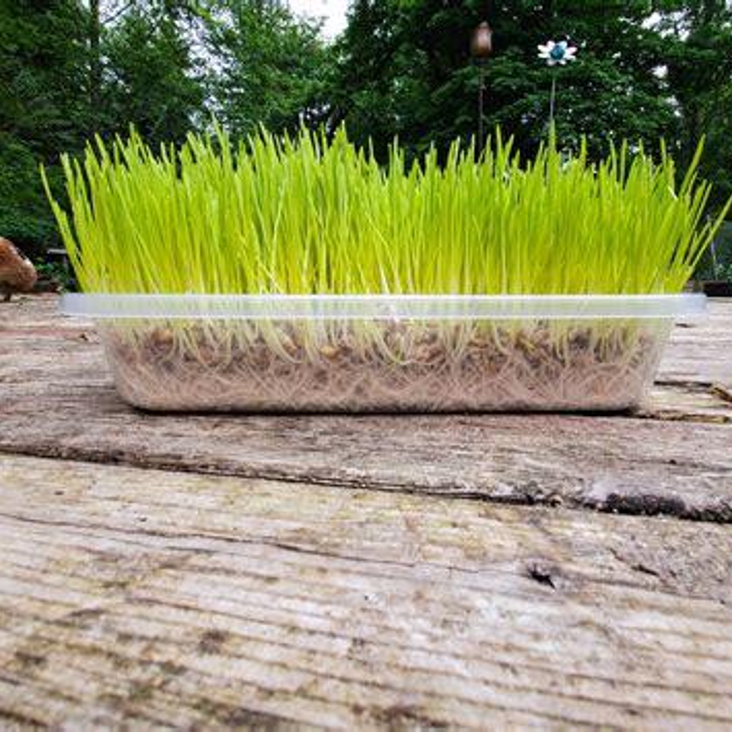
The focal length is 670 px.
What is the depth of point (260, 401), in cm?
76.4
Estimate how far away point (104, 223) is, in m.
0.77
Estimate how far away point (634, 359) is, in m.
0.77
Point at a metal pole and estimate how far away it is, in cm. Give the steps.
Position in the image: (481, 106)
Opposite edges: (479, 151), (481, 62)
Span in pixels = √((481 − 479)² + (151 − 62)²) = 89 px
True span ≈ 33.6 cm
Depth = focal length × true span ÷ span in pixels = 670 × 33.6 ÷ 89 = 252.9 cm
